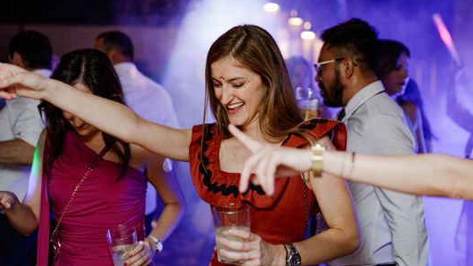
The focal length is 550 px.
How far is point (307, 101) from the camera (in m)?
3.199
